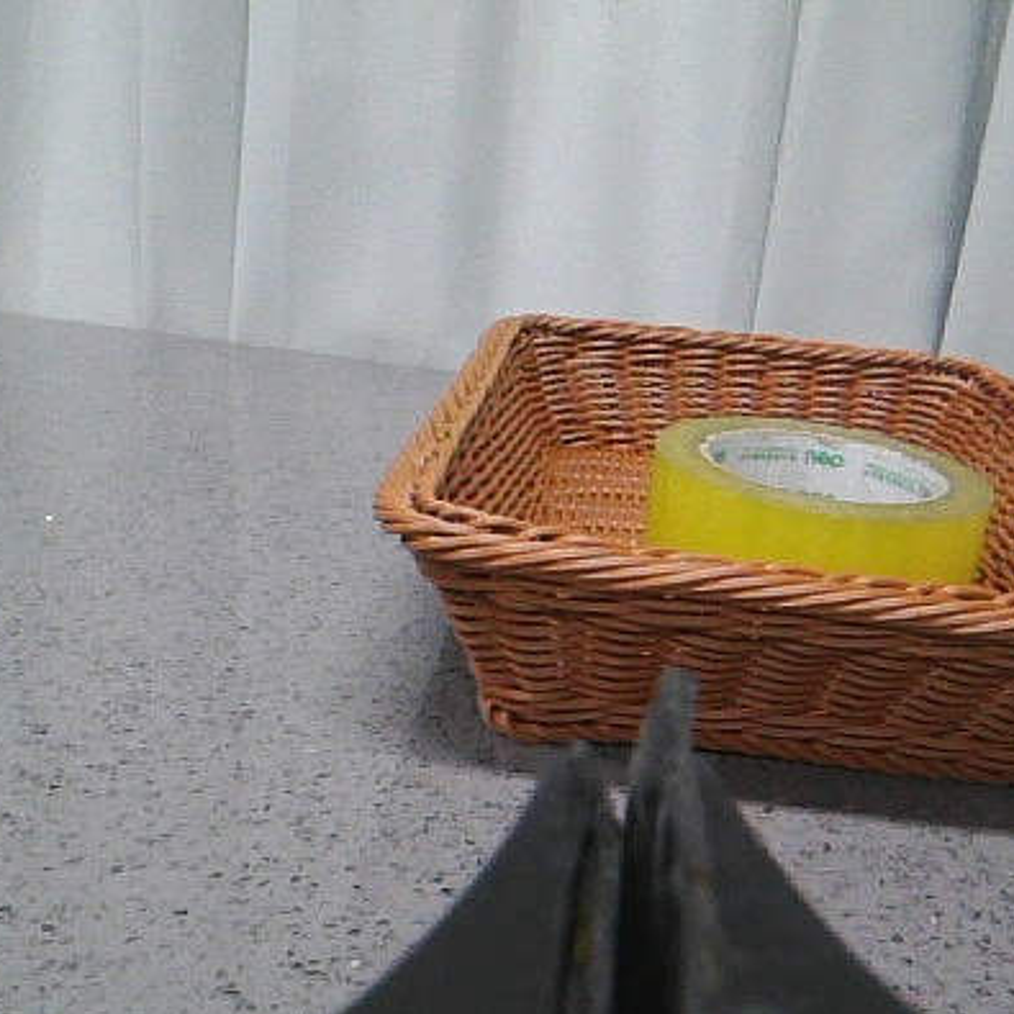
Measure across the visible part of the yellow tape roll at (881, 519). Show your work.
Physical size ≈ 10.3 cm
Edges: (653, 473), (986, 520)
Size in pixels = √((986 - 653)² + (520 - 473)²) = 336 px
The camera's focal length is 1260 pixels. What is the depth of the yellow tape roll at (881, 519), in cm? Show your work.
Depth = focal length × physical size / size in pixels = 1260 × 10.3 / 336 = 38.6 cm
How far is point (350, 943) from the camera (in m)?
0.257
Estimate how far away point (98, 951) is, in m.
0.247
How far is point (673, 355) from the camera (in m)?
0.604
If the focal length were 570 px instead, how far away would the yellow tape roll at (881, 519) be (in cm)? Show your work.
Depth = focal length × physical size / size in pixels = 570 × 10.3 / 336 = 17.5 cm
